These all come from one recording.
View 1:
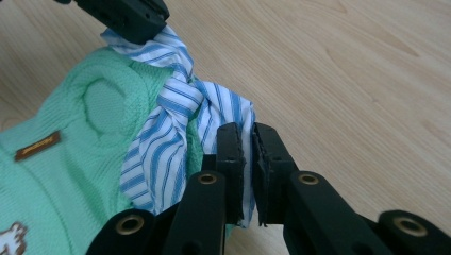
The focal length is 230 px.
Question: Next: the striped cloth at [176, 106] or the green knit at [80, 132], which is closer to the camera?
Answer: striped cloth

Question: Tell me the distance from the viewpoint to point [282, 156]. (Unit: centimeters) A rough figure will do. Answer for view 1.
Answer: 7

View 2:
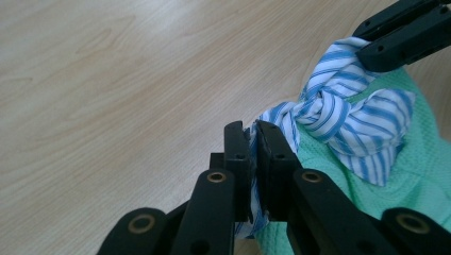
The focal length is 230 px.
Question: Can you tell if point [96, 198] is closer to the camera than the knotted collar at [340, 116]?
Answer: Nope

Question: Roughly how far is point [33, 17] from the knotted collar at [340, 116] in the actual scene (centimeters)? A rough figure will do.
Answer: 26

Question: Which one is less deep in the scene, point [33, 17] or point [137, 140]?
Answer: point [137, 140]

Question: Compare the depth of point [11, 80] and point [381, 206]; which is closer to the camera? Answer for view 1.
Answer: point [381, 206]

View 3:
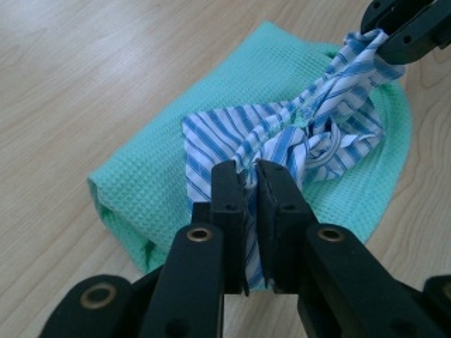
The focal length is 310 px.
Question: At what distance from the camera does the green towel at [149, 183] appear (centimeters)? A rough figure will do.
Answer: 14

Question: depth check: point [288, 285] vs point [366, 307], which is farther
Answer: point [288, 285]

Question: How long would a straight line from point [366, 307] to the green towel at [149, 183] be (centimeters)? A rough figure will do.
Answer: 11

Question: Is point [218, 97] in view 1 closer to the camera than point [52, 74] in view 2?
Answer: Yep

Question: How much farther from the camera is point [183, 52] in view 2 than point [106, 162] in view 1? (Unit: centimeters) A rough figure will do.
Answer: 5

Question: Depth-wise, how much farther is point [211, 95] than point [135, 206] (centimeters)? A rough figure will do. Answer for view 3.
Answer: 4

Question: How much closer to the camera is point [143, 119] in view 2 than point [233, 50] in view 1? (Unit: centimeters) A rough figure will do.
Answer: 3

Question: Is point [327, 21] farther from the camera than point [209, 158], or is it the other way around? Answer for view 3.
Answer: point [327, 21]

